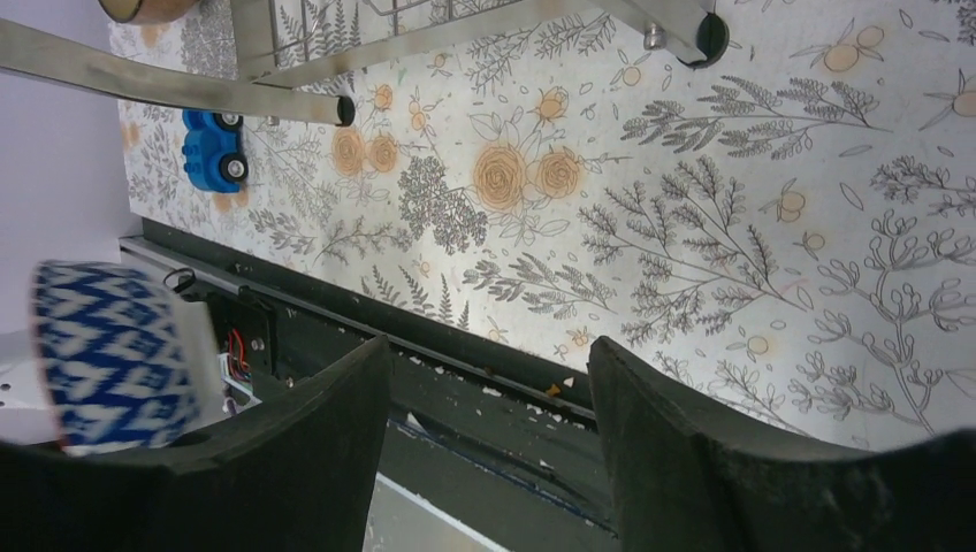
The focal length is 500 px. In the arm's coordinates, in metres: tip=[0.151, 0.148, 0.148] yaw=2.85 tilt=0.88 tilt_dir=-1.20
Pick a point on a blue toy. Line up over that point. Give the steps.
Blue toy: pixel (215, 161)
Spot straight below the gripper: (657, 266)
Offset right in the image ≈ -0.402 m
Offset up in the image ≈ 0.060 m
Image right, in the arm's axes = (cos(yaw), sin(yaw)) = (cos(2.85), sin(2.85)) = (-0.958, 0.287)
Image up, in the arm's axes = (-sin(yaw), cos(yaw)) = (-0.287, -0.958)
Move = offset right · image right + offset up · image up = -0.402 · (-0.958, 0.287) + 0.060 · (-0.287, -0.958) = (0.368, -0.173) m
New position = tip + move = (0.151, 0.148) + (0.368, -0.173) = (0.519, -0.025) m
Distance to move = √(0.368² + (-0.173)²) = 0.407 m
Lined up already (within 0.02 m)? 0.407 ≥ 0.02, so no
